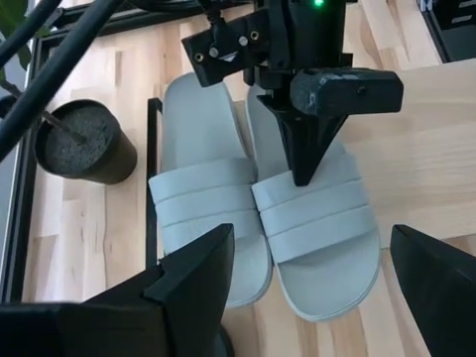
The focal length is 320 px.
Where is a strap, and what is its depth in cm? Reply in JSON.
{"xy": [348, 224], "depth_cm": 26.9}
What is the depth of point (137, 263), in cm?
48.4
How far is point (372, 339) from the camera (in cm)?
42.2
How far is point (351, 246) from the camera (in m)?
0.276
